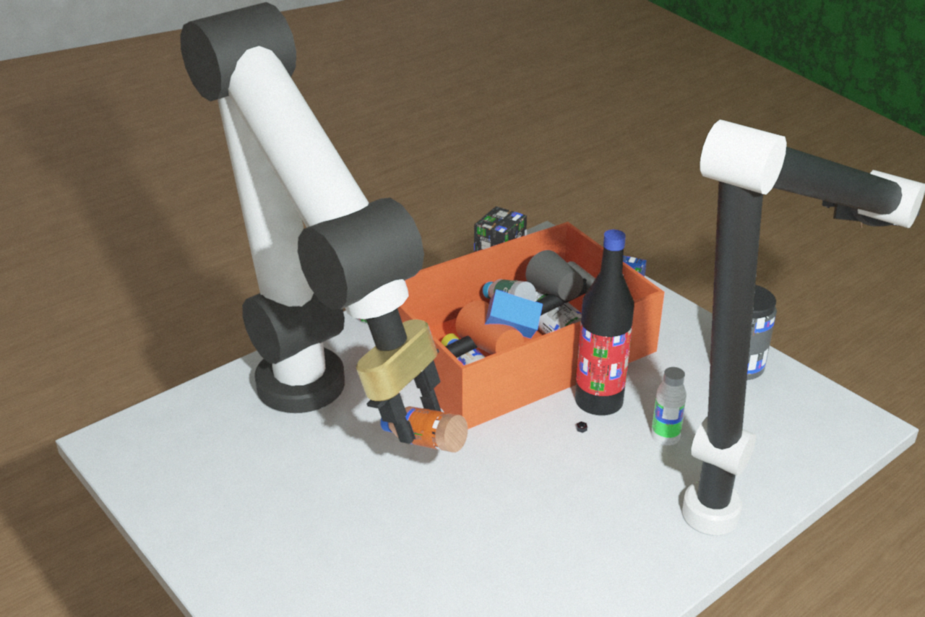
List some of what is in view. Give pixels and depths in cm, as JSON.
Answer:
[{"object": "cup", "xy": [553, 275], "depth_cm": 173.7}, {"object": "bottle", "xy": [434, 428], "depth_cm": 140.3}]

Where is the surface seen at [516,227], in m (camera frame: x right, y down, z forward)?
(0.094, -0.140, 1.875)

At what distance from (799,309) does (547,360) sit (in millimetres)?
1590

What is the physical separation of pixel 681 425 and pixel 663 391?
0.072 m

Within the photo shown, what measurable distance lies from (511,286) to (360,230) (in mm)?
516

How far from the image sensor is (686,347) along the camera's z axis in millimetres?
1797

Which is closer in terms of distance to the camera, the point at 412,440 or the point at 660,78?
the point at 412,440

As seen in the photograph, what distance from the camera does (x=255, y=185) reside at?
1495mm

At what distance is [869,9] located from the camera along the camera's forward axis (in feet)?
13.026

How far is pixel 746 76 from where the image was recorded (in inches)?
171.81

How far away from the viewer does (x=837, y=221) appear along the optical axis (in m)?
3.411

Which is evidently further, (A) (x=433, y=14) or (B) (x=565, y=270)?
(A) (x=433, y=14)

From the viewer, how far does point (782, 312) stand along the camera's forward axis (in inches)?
118.13

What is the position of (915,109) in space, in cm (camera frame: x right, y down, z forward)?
(164.8, -72.3, 391.1)

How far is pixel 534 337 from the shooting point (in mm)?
1816

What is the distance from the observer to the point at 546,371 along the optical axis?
5.447 ft

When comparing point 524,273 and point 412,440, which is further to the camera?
point 524,273

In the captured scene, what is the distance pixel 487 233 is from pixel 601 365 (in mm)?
381
